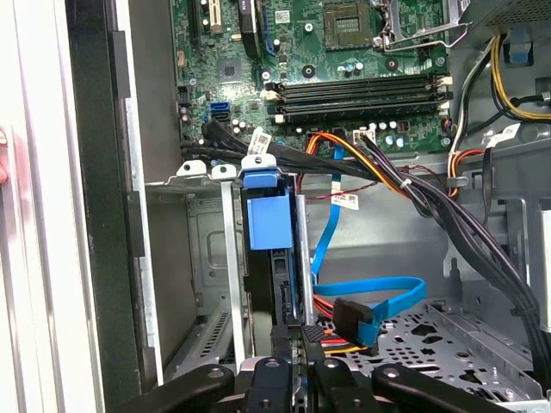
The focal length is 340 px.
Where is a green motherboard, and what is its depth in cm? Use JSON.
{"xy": [316, 42], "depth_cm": 30.8}
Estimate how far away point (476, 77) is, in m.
0.30
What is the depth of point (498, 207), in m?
0.31
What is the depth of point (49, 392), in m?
0.34
